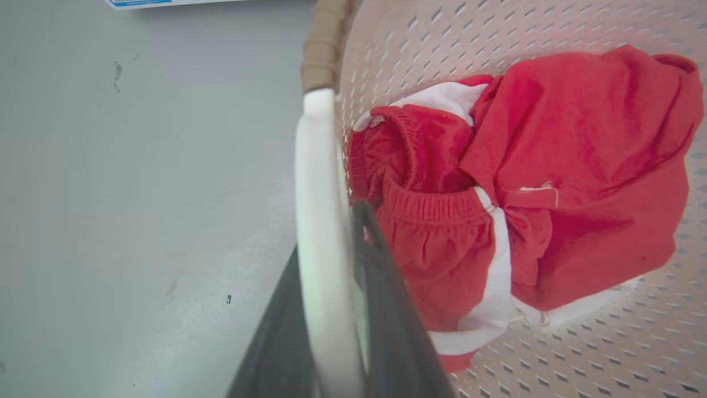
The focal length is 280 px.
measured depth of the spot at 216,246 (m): 0.359
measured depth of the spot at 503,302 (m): 0.185
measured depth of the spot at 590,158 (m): 0.191
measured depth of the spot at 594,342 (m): 0.217
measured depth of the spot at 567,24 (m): 0.180
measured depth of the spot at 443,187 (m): 0.188
